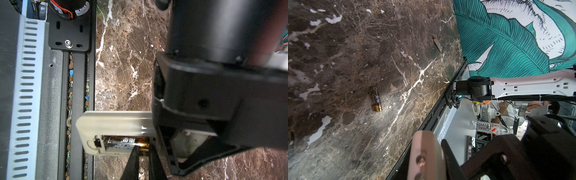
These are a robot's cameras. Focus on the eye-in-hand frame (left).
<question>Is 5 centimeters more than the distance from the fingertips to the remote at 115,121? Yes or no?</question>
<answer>yes</answer>
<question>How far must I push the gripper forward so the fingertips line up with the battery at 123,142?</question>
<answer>0.6 centimeters</answer>
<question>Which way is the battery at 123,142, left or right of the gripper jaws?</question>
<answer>left</answer>
